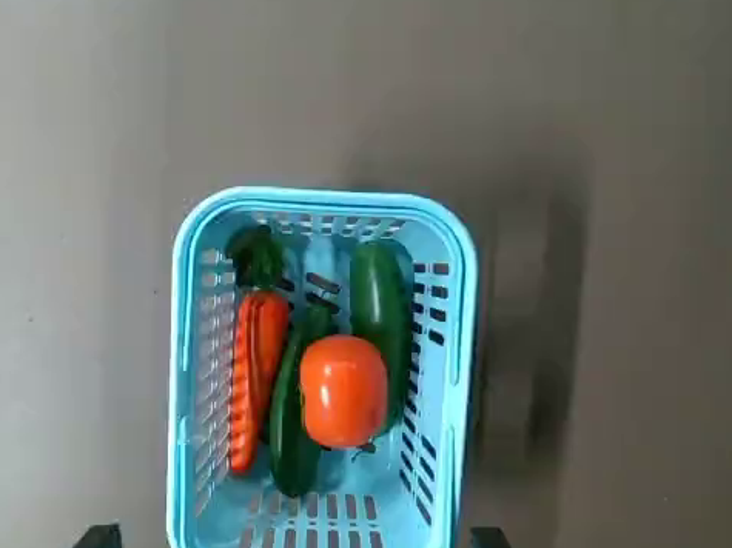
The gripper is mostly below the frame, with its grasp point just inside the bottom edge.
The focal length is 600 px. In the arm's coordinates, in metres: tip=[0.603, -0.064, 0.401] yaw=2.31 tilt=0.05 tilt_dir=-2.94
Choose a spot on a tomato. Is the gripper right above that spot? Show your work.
Tomato: pixel (342, 388)
Going straight down, the gripper lands at: (314, 366)
Offset right in the picture ≈ 0.021 m
Offset up in the picture ≈ -0.016 m
Picture right, in the arm's axes = (cos(yaw), sin(yaw)) = (cos(2.31), sin(2.31)) = (-0.674, 0.739)
Picture up, in the arm's axes = (-sin(yaw), cos(yaw)) = (-0.739, -0.674)
Move = offset right * picture right + offset up * picture up = 0.021 * (-0.674, 0.739) + (-0.016) * (-0.739, -0.674) = (-0.002, 0.026) m
New position = tip + move = (0.603, -0.064) + (-0.002, 0.026) = (0.601, -0.038) m
Distance to move = sqrt((-0.002)^2 + 0.026^2) = 0.026 m
Lined up (within 0.02 m)? 0.026 >= 0.02, so no
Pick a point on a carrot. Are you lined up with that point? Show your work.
Carrot: pixel (256, 365)
Going straight down, the gripper lands at: (314, 366)
Offset right in the picture ≈ -0.050 m
Offset up in the picture ≈ -0.007 m
Picture right, in the arm's axes = (cos(yaw), sin(yaw)) = (cos(2.31), sin(2.31)) = (-0.674, 0.739)
Picture up, in the arm's axes = (-sin(yaw), cos(yaw)) = (-0.739, -0.674)
Move = offset right * picture right + offset up * picture up = -0.050 * (-0.674, 0.739) + (-0.007) * (-0.739, -0.674) = (0.039, -0.032) m
New position = tip + move = (0.603, -0.064) + (0.039, -0.032) = (0.642, -0.096) m
Distance to move = sqrt(0.039^2 + (-0.032)^2) = 0.050 m
Lined up (within 0.02 m)? 0.050 >= 0.02, so no
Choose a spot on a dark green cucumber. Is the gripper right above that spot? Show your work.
Dark green cucumber: pixel (379, 304)
Going straight down, the gripper lands at: (314, 366)
Offset right in the picture ≈ 0.055 m
Offset up in the picture ≈ 0.044 m
Picture right, in the arm's axes = (cos(yaw), sin(yaw)) = (cos(2.31), sin(2.31)) = (-0.674, 0.739)
Picture up, in the arm's axes = (-sin(yaw), cos(yaw)) = (-0.739, -0.674)
Move = offset right * picture right + offset up * picture up = 0.055 * (-0.674, 0.739) + 0.044 * (-0.739, -0.674) = (-0.070, 0.011) m
New position = tip + move = (0.603, -0.064) + (-0.070, 0.011) = (0.533, -0.053) m
Distance to move = sqrt((-0.070)^2 + 0.011^2) = 0.071 m
Lined up (within 0.02 m)? 0.071 >= 0.02, so no
